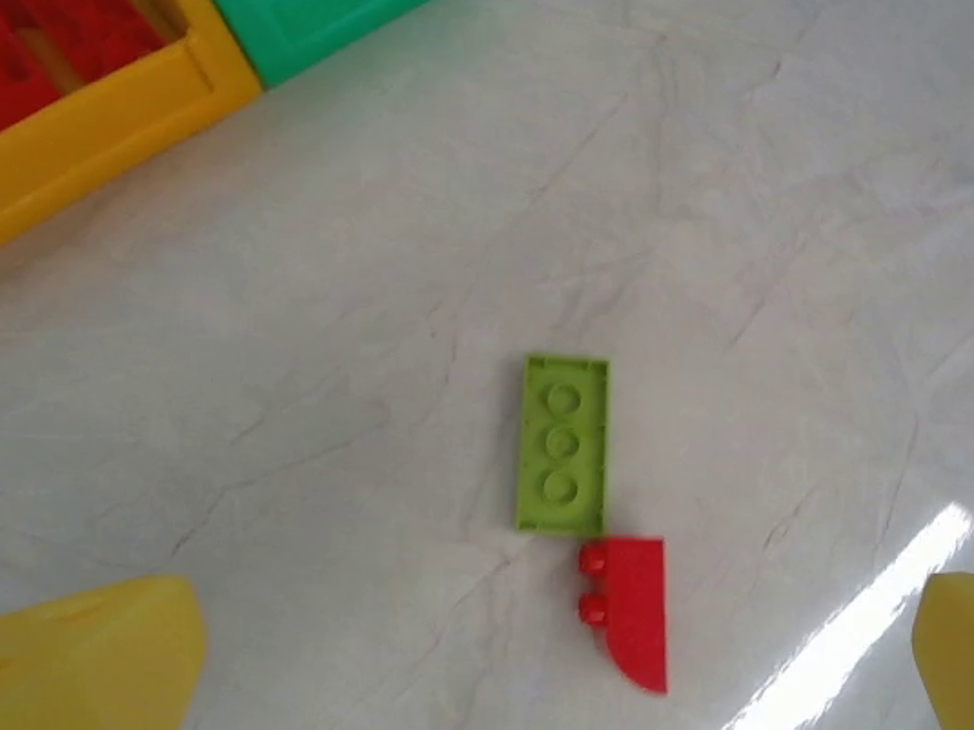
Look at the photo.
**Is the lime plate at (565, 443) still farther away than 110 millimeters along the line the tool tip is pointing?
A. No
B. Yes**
B. Yes

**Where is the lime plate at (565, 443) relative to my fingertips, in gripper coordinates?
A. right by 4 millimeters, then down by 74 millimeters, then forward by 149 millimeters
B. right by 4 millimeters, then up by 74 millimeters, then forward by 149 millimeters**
A. right by 4 millimeters, then down by 74 millimeters, then forward by 149 millimeters

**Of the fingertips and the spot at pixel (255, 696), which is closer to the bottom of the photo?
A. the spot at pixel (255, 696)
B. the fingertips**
A. the spot at pixel (255, 696)

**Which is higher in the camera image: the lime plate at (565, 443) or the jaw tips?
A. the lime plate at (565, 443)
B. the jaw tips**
A. the lime plate at (565, 443)

